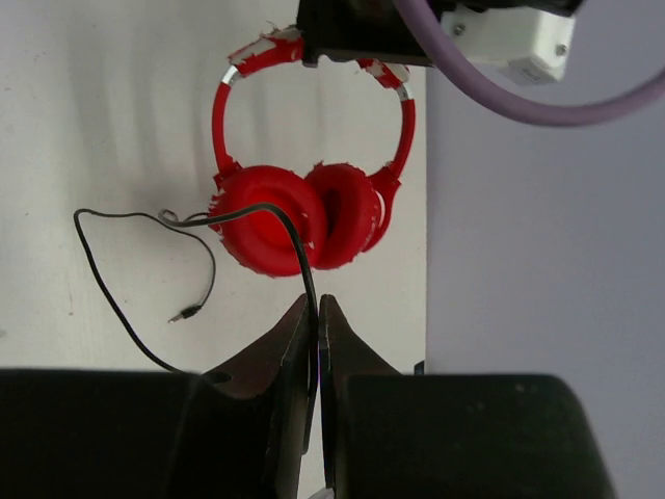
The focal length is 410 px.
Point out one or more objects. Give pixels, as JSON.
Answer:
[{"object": "thin cable", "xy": [295, 245]}]

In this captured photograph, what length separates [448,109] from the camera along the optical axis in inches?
25.85

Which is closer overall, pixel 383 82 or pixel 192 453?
pixel 192 453

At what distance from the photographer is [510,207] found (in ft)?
1.997

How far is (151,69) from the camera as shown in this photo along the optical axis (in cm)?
37.7

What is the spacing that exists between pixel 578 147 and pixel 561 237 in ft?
0.402

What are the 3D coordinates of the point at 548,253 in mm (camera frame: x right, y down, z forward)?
(309, -4, 580)

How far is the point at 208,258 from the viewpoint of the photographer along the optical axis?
434mm

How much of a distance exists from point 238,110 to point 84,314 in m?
0.255

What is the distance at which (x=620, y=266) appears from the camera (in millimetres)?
520

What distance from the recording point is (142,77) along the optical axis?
0.373m

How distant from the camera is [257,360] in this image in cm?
8.5

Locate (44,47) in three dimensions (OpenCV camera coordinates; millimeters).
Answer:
(-230, -166, 321)

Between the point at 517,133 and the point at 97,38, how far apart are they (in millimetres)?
529

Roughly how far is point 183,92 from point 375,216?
237 mm

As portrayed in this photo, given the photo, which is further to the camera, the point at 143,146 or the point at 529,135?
the point at 529,135

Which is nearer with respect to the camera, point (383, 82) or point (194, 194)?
point (383, 82)

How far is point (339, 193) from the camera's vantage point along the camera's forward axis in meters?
0.321
